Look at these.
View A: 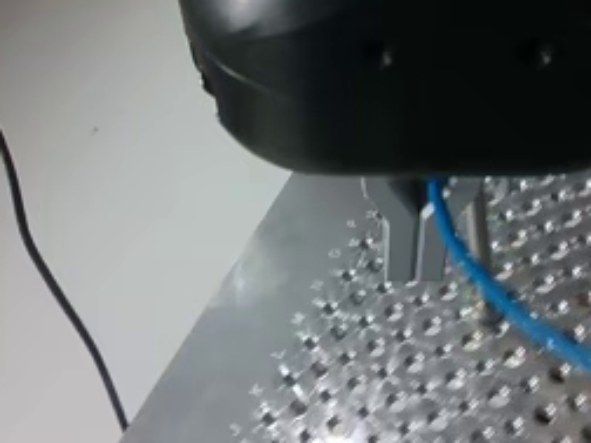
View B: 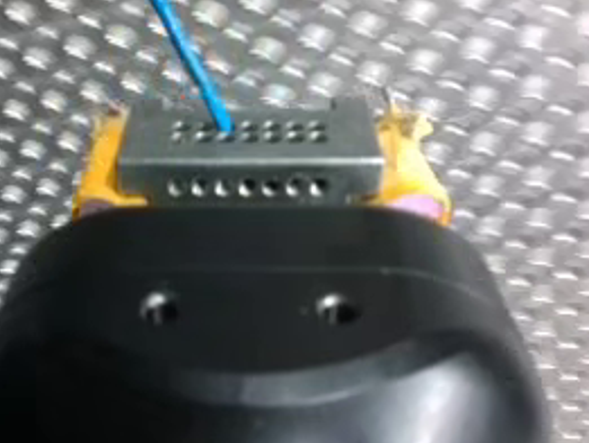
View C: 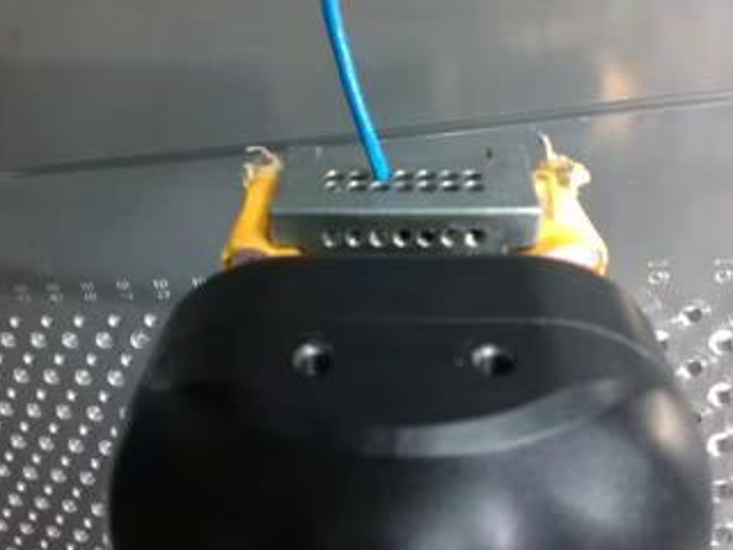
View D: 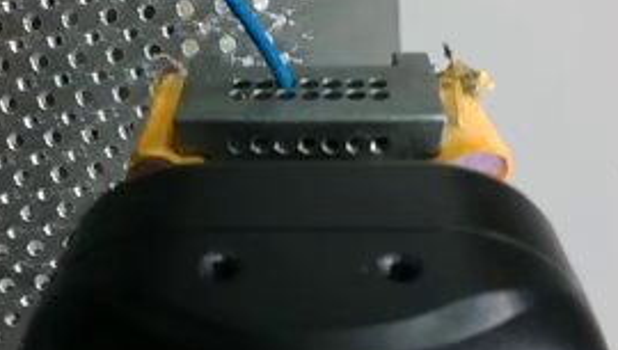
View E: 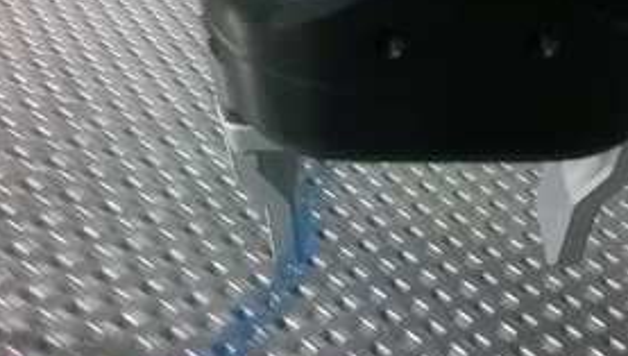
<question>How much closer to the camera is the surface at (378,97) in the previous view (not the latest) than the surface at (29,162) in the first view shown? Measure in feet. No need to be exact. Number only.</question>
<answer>5</answer>
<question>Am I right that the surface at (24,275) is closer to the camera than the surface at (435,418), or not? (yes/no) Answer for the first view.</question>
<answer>no</answer>
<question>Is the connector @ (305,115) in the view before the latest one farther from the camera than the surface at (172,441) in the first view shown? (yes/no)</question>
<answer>no</answer>
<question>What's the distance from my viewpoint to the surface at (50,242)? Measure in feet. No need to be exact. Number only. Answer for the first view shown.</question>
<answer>5</answer>
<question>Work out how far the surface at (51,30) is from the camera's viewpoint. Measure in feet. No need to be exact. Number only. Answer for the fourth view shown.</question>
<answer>1</answer>
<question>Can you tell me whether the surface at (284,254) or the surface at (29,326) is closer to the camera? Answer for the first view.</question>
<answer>surface at (284,254)</answer>
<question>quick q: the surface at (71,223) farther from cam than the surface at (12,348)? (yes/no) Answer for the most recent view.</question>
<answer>yes</answer>
